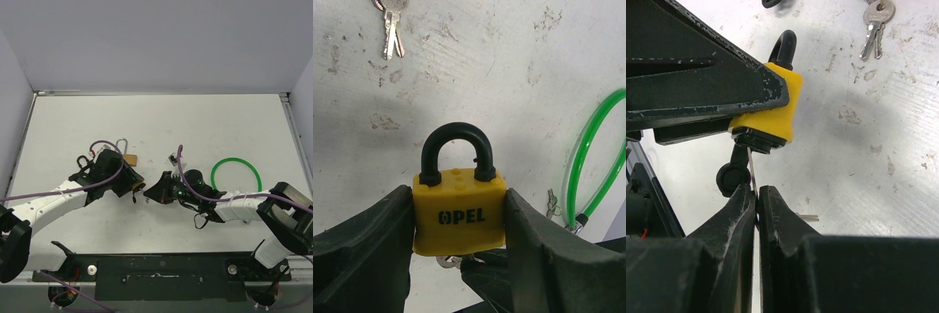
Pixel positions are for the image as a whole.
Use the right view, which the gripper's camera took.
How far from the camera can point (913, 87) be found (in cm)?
18.9

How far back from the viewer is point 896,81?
197 mm

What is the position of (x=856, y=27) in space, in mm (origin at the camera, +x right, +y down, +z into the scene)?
(57, -102, 225)

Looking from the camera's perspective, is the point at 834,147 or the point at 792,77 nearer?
the point at 792,77

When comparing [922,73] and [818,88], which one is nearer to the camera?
[922,73]

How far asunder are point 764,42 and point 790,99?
18.8cm

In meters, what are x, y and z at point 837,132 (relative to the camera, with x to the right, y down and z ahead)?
(0.042, -0.018, 0.224)

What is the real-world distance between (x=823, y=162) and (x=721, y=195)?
0.140 meters

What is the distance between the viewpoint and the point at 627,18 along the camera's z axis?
4.56 inches

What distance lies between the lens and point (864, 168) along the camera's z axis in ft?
0.668

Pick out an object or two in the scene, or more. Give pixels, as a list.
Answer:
- key [751, 168]

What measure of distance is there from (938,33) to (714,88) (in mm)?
149

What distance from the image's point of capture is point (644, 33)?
0.384 ft

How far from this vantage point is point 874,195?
19.6 cm

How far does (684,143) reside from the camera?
15.30 inches

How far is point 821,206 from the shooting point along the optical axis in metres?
0.223

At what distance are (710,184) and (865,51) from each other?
0.219 metres

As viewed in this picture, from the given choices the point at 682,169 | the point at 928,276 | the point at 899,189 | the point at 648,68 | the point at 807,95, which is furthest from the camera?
the point at 682,169
